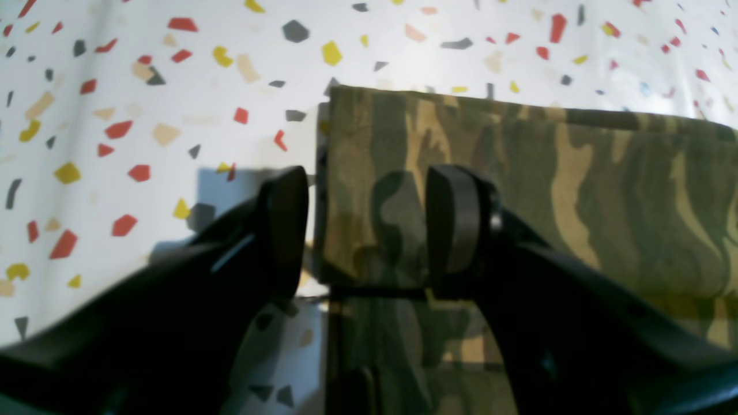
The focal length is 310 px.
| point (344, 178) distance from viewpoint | 14.3 cm |
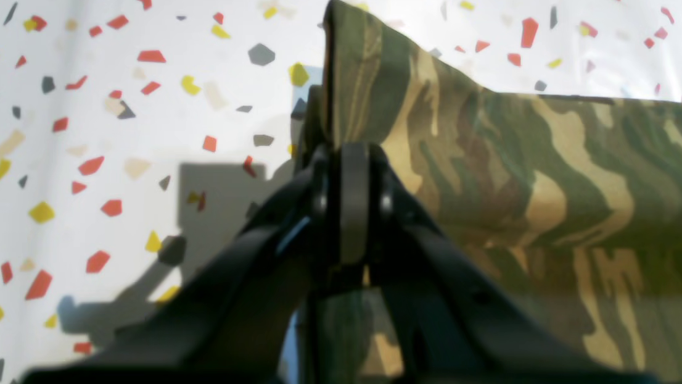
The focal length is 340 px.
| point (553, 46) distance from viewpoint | 21.2 cm |
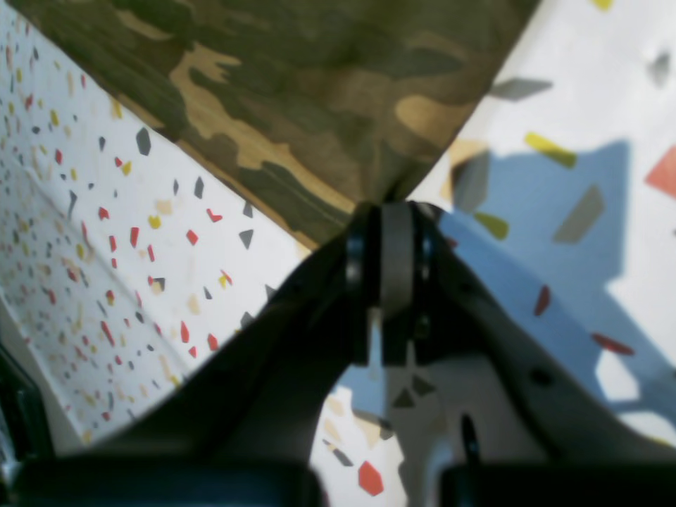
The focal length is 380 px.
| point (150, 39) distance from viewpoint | 18.1 cm |
